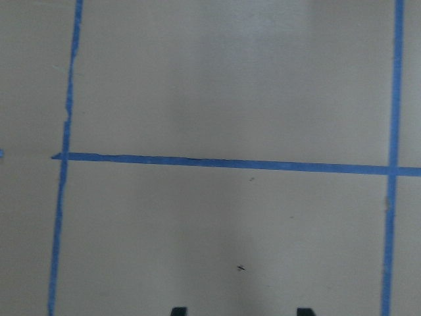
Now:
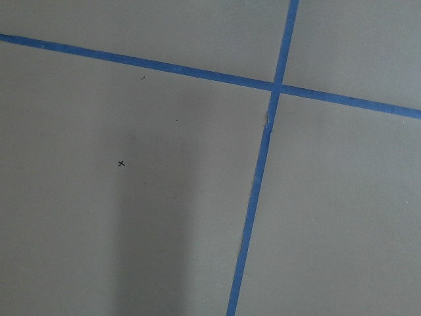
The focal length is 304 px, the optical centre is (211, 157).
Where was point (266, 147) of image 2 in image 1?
[392, 233]
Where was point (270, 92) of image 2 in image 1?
[386, 176]
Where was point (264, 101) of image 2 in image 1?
[382, 185]
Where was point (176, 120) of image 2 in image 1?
[292, 216]
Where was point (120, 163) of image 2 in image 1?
[240, 268]
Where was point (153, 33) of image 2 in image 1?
[256, 134]
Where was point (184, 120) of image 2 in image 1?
[301, 216]
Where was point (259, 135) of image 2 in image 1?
[382, 221]
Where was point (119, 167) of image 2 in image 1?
[239, 272]
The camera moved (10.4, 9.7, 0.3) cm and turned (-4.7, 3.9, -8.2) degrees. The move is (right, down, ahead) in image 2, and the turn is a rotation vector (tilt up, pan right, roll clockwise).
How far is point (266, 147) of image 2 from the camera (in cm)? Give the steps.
Same point in image 1: (392, 233)
Lens distortion: small
Corrected for the turn = (392, 233) rotated by (4.7, -3.9, 8.2) degrees = (352, 227)
Parallax in x = 352 - 266 = 86 px
Pixels from centre = 352 - 211 = 141 px
Depth = (focal length * move right - pixels from centre * move ahead) / parallax = (304 * 10.4 - 141 * 0.3) / 86 = (3161.6 - 42.3) / 86 = 3119.3 / 86 = 36.3 cm
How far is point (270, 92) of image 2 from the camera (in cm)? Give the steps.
Same point in image 1: (386, 176)
Lens distortion: small
Corrected for the turn = (386, 176) rotated by (4.7, -3.9, 8.2) degrees = (356, 173)
Parallax in x = 356 - 270 = 86 px
Pixels from centre = 356 - 211 = 145 px
Depth = (focal length * move right - pixels from centre * move ahead) / parallax = (304 * 10.4 - 145 * 0.3) / 86 = (3161.6 - 43.5) / 86 = 3118.1 / 86 = 36.3 cm
